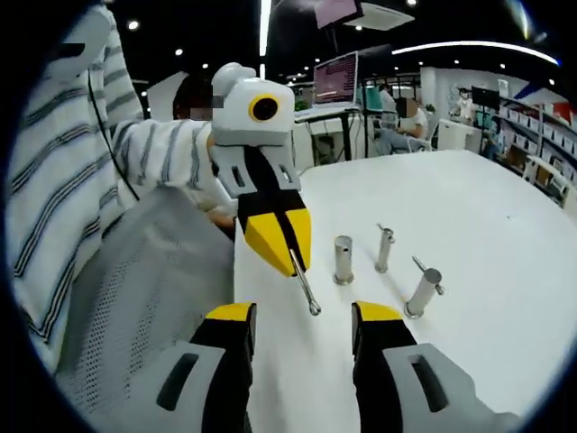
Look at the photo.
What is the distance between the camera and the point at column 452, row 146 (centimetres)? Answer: roughly 225.0 centimetres
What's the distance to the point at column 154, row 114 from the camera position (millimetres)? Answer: roughly 2764 millimetres
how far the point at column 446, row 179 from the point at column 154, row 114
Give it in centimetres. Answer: roughly 474.7 centimetres
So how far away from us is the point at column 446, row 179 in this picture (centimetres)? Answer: roughly 42.8 centimetres
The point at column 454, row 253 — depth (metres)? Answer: roughly 0.218 metres
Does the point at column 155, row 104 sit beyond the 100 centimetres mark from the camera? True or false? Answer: true
